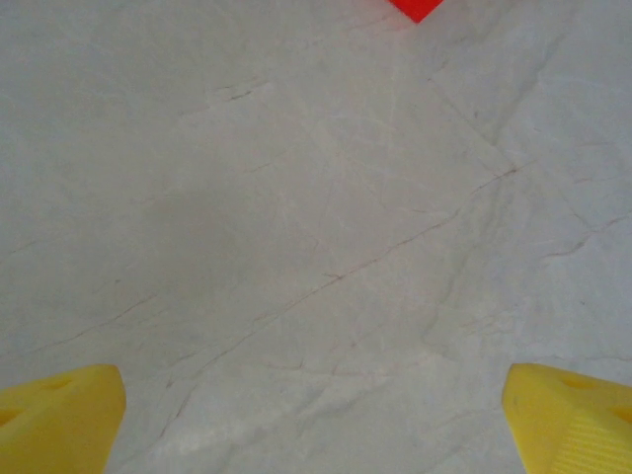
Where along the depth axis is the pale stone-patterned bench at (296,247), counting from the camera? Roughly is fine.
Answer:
The camera is 15 cm from the pale stone-patterned bench at (296,247).
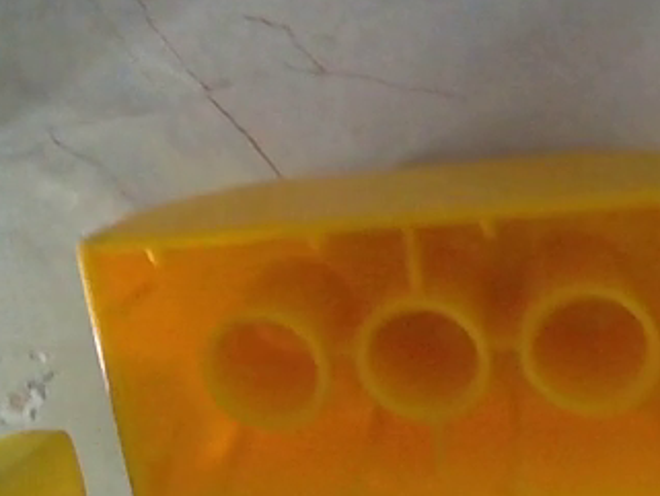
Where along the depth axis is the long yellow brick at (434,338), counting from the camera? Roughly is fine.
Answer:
The camera is 8 cm from the long yellow brick at (434,338).
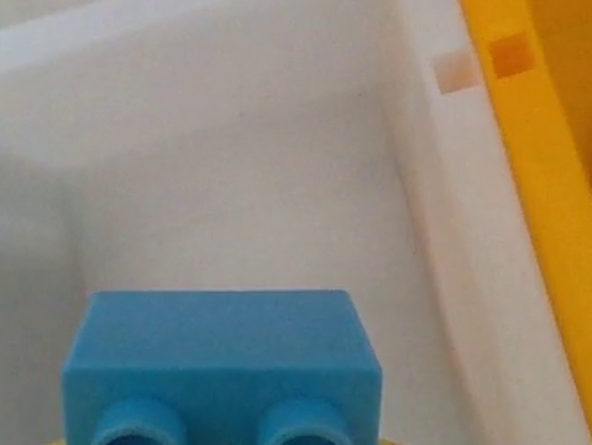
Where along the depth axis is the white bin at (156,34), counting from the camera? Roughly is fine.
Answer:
The camera is 14 cm from the white bin at (156,34).
